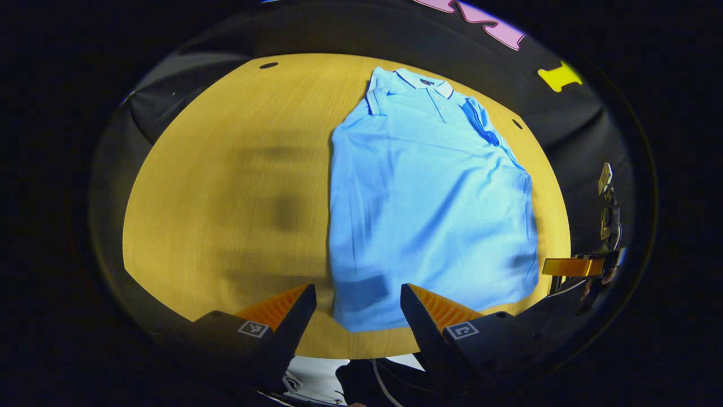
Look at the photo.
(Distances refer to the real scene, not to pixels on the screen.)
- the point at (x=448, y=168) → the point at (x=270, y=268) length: 254 mm
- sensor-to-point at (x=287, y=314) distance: 83 mm
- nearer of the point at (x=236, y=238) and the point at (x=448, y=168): the point at (x=236, y=238)
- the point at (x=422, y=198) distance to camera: 198 mm
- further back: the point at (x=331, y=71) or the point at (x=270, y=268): the point at (x=331, y=71)
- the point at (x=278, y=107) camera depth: 227 mm
